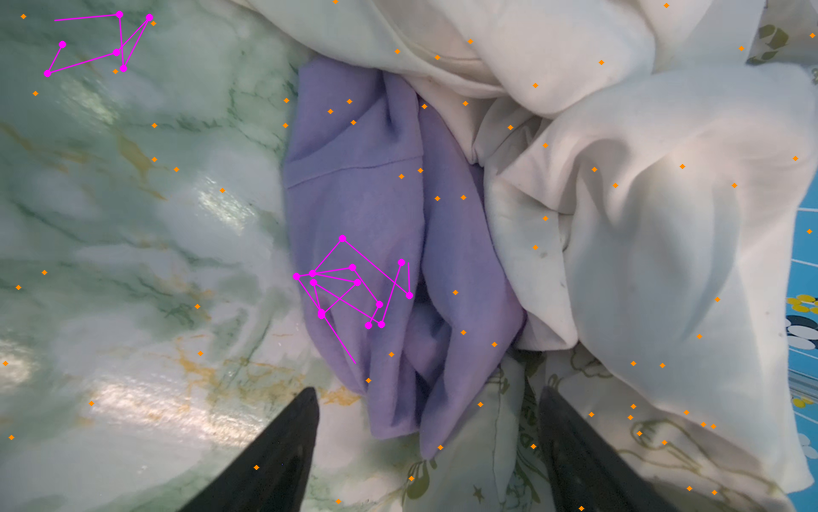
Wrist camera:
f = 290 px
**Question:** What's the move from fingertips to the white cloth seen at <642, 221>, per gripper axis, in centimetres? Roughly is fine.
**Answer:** 8 centimeters to the right; 5 centimeters up; 3 centimeters forward

